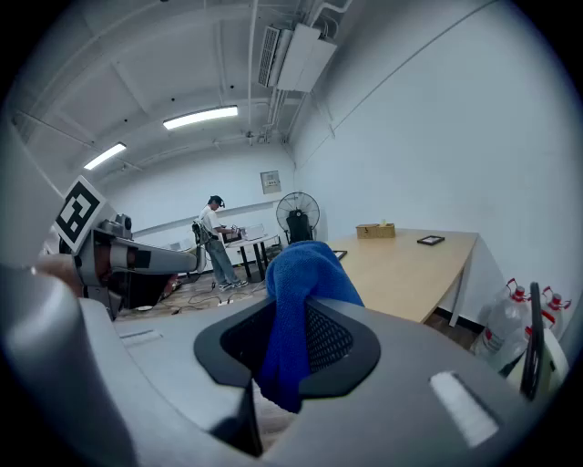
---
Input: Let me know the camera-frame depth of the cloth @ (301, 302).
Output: Somewhere near 0.10 m.
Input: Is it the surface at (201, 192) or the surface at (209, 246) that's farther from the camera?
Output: Looks like the surface at (201, 192).
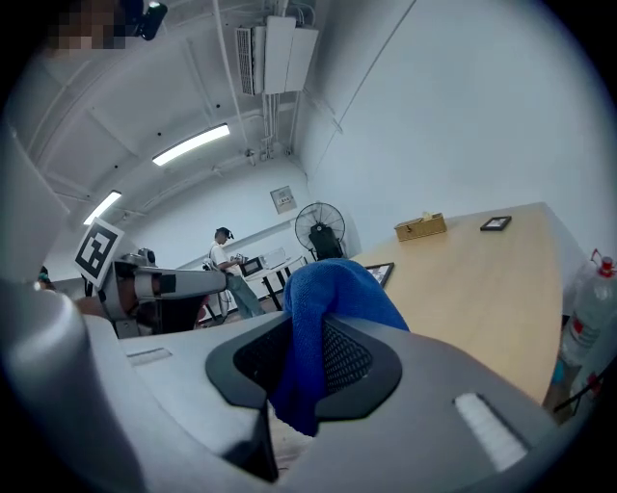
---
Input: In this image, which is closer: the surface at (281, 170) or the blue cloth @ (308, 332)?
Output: The blue cloth @ (308, 332), I think.
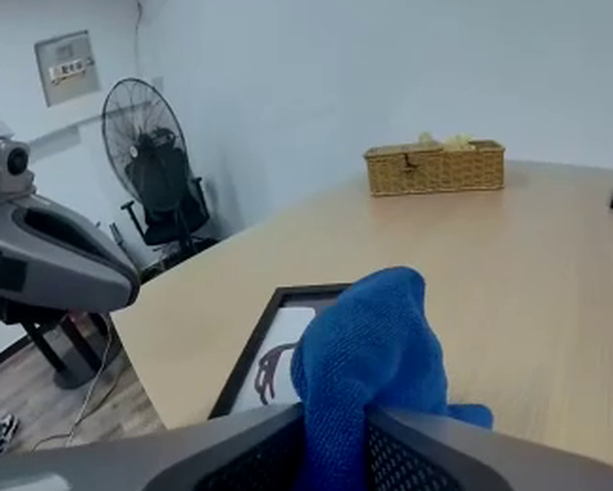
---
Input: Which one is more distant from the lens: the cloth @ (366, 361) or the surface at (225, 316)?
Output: The surface at (225, 316).
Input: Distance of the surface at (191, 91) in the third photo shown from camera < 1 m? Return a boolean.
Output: false
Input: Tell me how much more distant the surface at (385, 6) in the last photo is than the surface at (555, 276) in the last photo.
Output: Around 0.65 m deeper.
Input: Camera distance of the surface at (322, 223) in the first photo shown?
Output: It's about 3.20 m away.
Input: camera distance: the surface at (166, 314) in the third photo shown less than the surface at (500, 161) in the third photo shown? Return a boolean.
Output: true
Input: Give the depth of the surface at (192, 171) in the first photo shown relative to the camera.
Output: Roughly 3.39 m from the viewpoint.
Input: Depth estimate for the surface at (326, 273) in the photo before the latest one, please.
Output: Around 0.12 m.
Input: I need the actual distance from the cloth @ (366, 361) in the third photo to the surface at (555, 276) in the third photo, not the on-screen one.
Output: Best guess: 0.33 m.
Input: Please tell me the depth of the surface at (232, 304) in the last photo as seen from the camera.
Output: Somewhere near 0.39 m.
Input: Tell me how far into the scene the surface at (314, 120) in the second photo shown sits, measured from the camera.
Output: Maybe 2.30 m.
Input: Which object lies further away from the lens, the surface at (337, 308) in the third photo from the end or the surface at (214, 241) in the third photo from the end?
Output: That would be the surface at (214, 241) in the third photo from the end.
